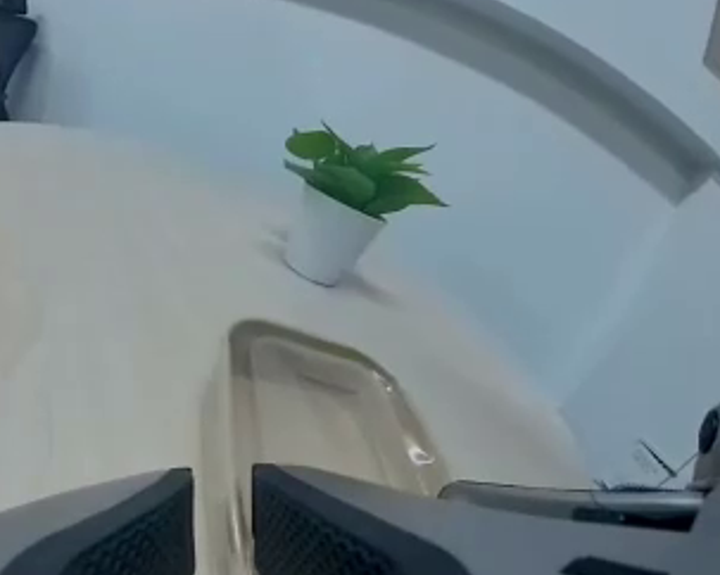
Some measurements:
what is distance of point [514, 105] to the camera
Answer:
114.4 centimeters or so.
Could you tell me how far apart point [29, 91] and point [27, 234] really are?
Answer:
Looks like 205.5 centimeters.
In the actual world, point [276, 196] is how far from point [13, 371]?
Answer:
approx 67.6 centimeters
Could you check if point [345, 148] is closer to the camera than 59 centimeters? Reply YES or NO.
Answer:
YES
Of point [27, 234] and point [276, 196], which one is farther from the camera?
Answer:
Point [276, 196] sits farther back.
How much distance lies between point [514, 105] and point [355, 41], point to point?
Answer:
~55.1 centimeters
